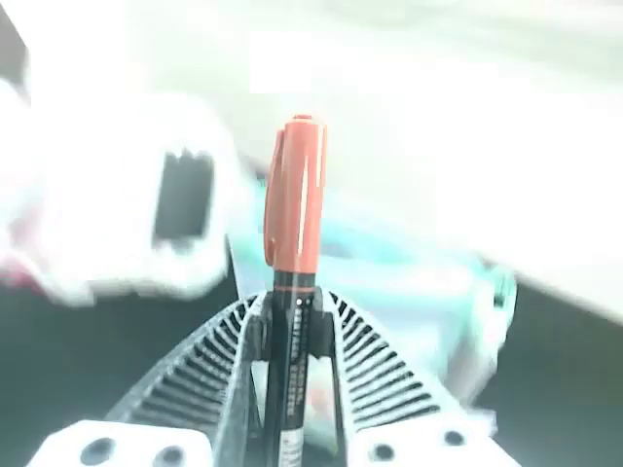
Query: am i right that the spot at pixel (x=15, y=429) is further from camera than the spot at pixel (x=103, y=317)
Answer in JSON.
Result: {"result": false}
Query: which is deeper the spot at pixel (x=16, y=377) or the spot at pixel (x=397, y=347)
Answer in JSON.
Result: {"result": "spot at pixel (x=16, y=377)"}
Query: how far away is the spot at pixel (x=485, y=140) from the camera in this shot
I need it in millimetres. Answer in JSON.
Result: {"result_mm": 382}
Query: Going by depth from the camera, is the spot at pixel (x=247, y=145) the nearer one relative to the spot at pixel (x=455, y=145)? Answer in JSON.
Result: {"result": false}
